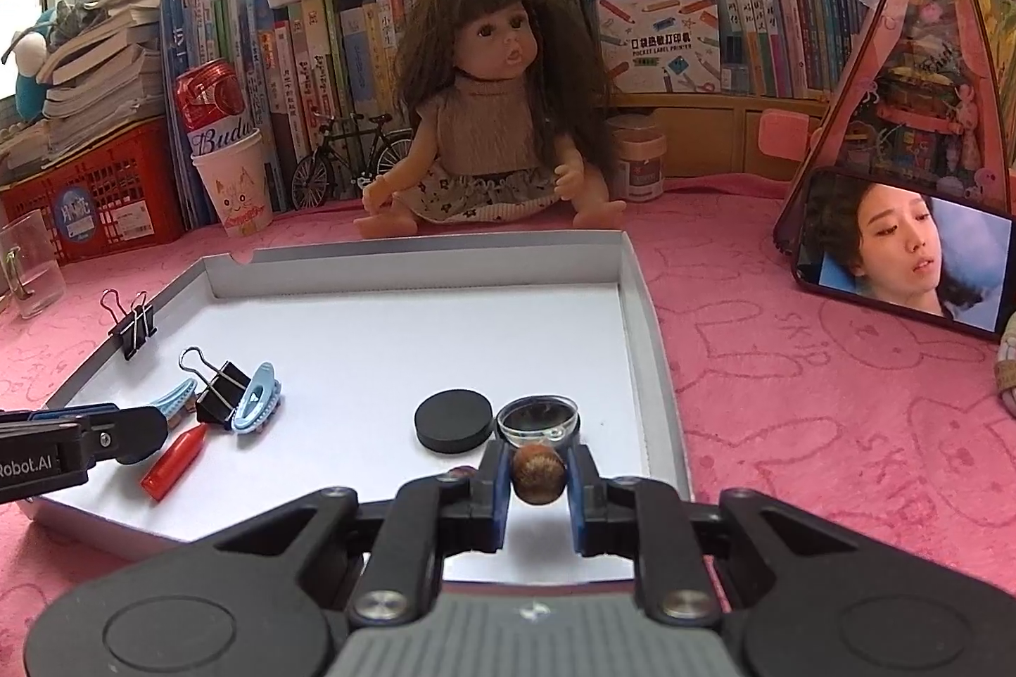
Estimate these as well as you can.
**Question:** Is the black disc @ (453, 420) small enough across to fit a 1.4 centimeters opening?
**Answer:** no

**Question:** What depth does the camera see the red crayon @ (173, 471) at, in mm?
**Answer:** 186 millimeters

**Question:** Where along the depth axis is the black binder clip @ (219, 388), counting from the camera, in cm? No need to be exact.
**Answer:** 23 centimeters

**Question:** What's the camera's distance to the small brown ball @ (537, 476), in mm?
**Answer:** 124 millimeters

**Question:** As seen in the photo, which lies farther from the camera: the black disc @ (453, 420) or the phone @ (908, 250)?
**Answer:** the phone

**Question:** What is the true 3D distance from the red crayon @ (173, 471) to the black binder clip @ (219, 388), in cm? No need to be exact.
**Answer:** 5 centimeters

